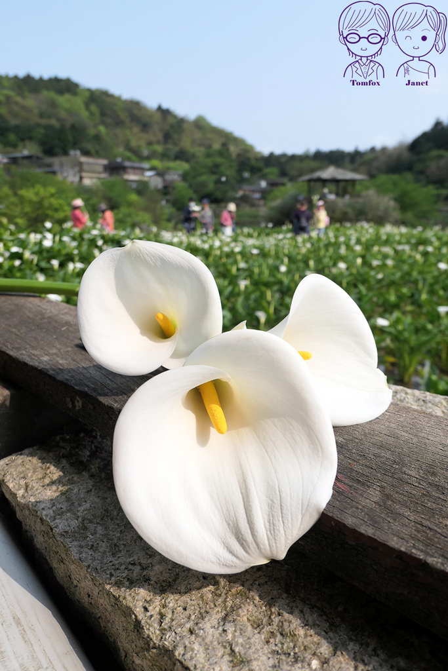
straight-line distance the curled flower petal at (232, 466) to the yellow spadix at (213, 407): 0.03 metres.
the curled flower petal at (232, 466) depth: 0.29 metres.
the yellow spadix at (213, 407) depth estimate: 0.29 metres.
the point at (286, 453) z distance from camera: 0.29 metres.
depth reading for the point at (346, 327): 0.30 metres.
